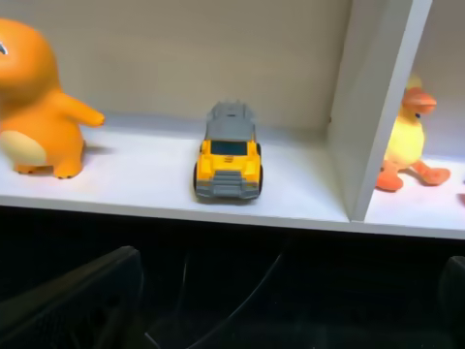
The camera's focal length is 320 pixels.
Question: What width must the gripper clear to close on the yellow truck?
Answer: 0.053 m

